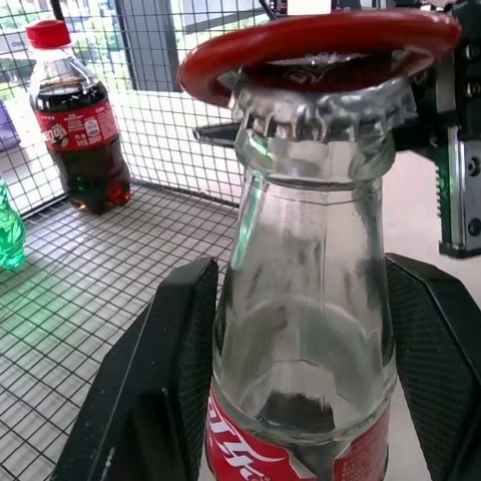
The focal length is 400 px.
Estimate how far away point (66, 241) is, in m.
0.329
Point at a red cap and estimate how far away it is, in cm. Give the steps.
Pixel: (46, 34)
Endpoints: (27, 34), (68, 34)
Size in the image = 68 - 27 = 41 px
Real size ≈ 2.8 cm
Depth = focal length * real size / size in the image = 400 * 2.8 / 41 = 27.3 cm
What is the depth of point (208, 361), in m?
0.093
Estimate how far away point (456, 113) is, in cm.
11.8
